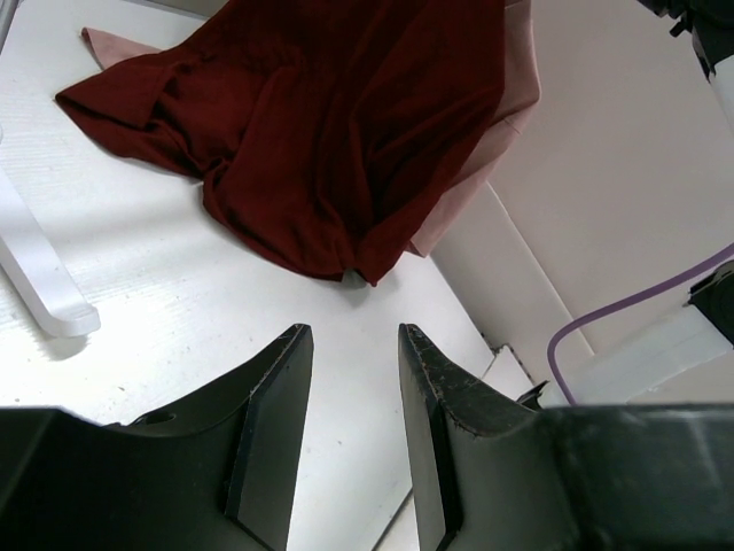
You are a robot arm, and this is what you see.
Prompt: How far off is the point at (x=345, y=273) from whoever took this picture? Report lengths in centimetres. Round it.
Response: 62cm

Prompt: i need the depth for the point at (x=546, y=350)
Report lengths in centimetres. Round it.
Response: 84cm

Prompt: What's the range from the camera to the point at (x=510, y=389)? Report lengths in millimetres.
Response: 787mm

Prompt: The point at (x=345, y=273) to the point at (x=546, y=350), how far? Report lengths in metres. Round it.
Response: 0.45m

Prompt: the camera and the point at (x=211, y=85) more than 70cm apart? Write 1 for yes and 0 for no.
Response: 0

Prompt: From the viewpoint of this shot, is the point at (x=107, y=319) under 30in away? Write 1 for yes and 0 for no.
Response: 1

